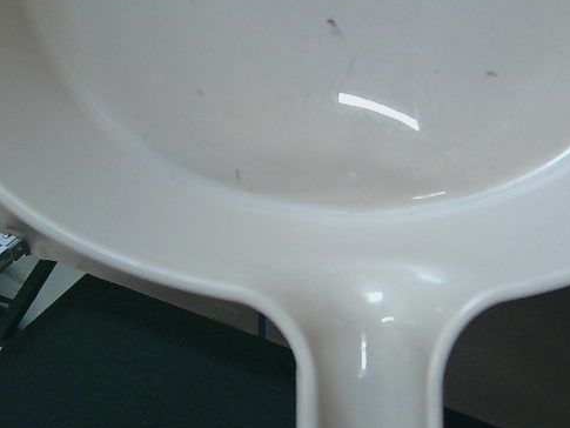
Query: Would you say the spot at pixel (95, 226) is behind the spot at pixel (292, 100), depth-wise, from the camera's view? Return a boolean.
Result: False
